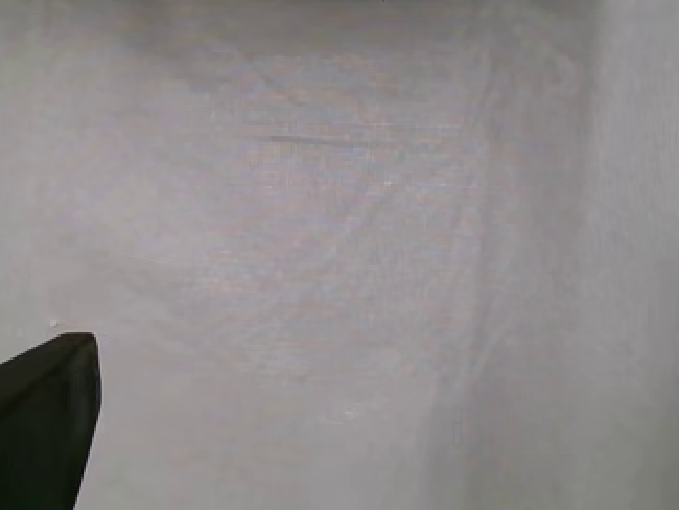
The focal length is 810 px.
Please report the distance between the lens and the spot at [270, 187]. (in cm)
29.6
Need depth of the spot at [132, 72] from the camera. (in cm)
30.4
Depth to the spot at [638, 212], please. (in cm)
27.7
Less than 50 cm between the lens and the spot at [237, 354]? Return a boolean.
true
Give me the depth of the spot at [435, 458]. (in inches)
11.3
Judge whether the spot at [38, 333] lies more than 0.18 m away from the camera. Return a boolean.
true
